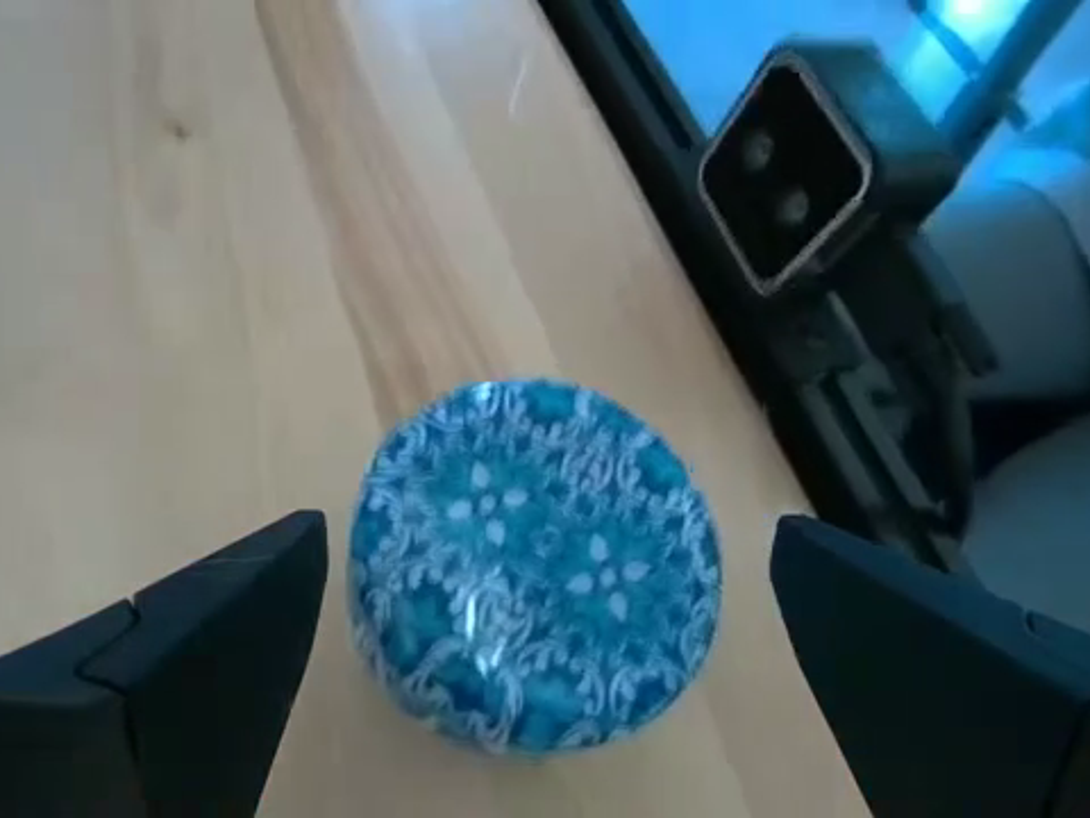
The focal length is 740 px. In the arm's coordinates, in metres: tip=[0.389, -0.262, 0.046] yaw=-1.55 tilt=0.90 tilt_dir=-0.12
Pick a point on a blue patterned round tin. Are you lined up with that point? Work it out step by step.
Blue patterned round tin: at (537, 557)
Going straight down, the gripper lands at: (543, 550)
Error right in the picture ≈ -0.001 m
Error up in the picture ≈ -0.001 m
Picture right, in the arm's axes = (cos(yaw), sin(yaw)) = (cos(-1.55), sin(-1.55)) = (0.021, -1.000)
Picture up, in the arm's axes = (-sin(yaw), cos(yaw)) = (1.000, 0.021)
Move = error right * picture right + error up * picture up = -0.001 * (0.021, -1.000) + (-0.001) * (1.000, 0.021) = (-0.001, 0.001) m
Target = tip + move = (0.389, -0.262) + (-0.001, 0.001) = (0.388, -0.261) m
Length of the move = sqrt((-0.001)^2 + 0.001^2) = 0.001 m
Lined up (within 0.02 m)? 0.001 < 0.02, so yes
